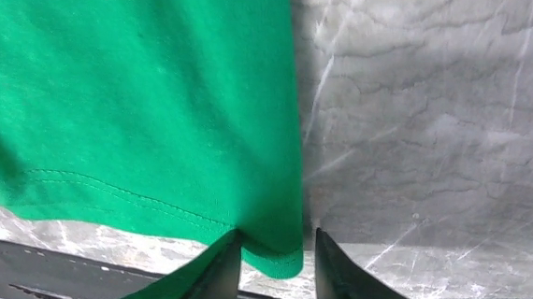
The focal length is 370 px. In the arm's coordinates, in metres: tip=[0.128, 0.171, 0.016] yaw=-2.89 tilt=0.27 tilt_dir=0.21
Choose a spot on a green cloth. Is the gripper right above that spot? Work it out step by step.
Green cloth: pixel (139, 92)
Spot straight below the gripper: (276, 239)
Offset right in the image ~ -0.042 m
Offset up in the image ~ 0.061 m
Image right, in the arm's axes = (cos(yaw), sin(yaw)) = (cos(-2.89), sin(-2.89)) = (-0.969, -0.249)
Image up, in the arm's axes = (-sin(yaw), cos(yaw)) = (0.249, -0.969)
Move = offset right * image right + offset up * image up = -0.042 * (-0.969, -0.249) + 0.061 * (0.249, -0.969) = (0.056, -0.049) m
New position = tip + move = (0.128, 0.171) + (0.056, -0.049) = (0.184, 0.122) m
Length of the move = sqrt(0.056**2 + (-0.049)**2) = 0.074 m
Lined up (within 0.02 m)? 0.074 >= 0.02, so no
